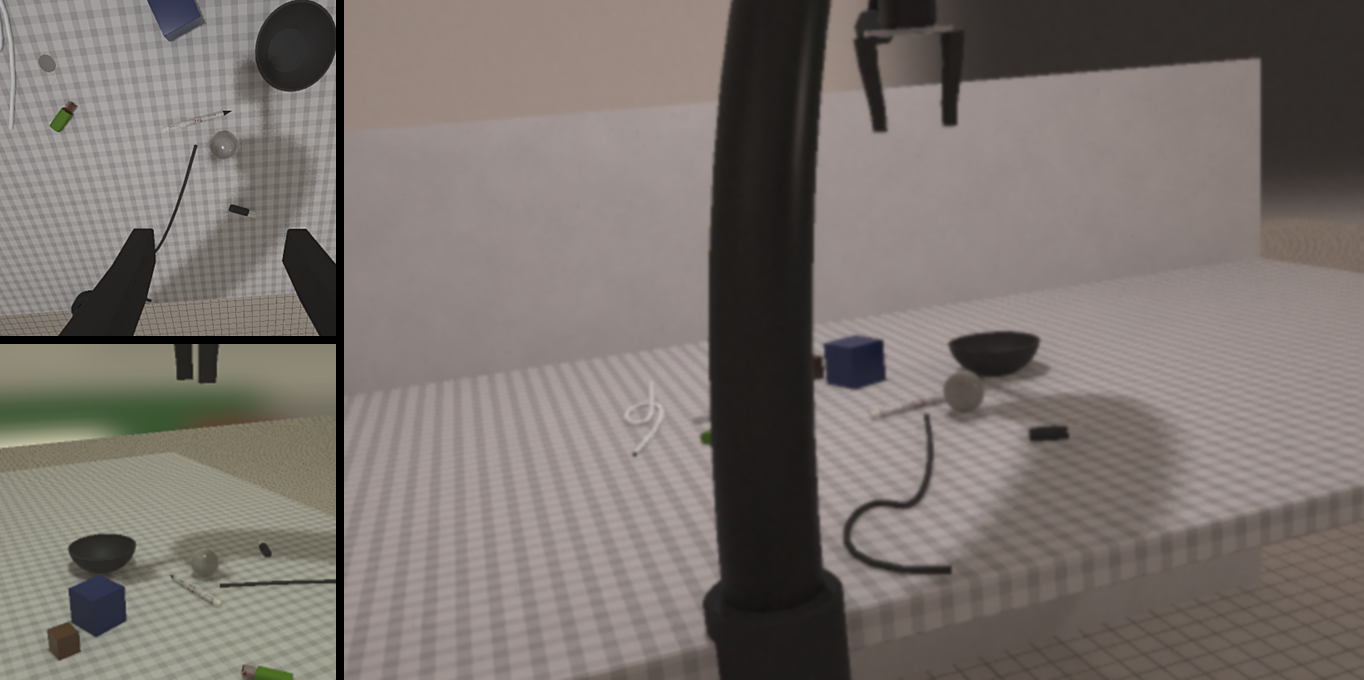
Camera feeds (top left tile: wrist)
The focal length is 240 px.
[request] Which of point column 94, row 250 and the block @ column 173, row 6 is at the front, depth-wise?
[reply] the block @ column 173, row 6
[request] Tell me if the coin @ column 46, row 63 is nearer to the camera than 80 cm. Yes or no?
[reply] yes
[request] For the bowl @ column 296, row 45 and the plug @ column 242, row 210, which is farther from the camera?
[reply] the plug
